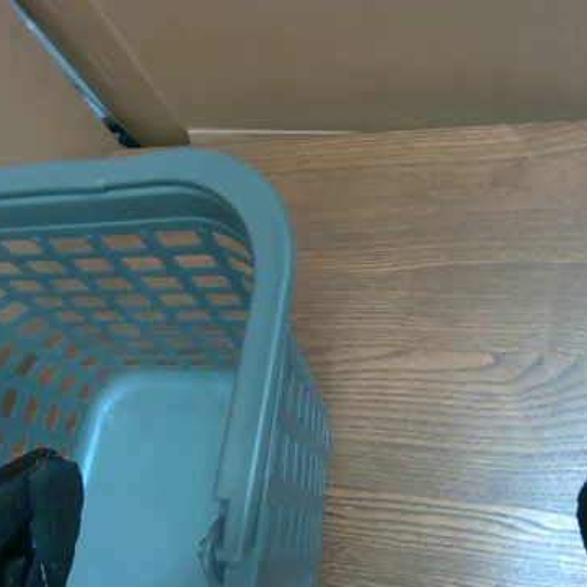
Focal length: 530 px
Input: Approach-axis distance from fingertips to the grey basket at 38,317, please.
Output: 283 millimetres
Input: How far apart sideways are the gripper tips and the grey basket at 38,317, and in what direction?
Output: 219 millimetres to the left
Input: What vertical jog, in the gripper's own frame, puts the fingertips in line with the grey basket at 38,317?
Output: 120 millimetres down
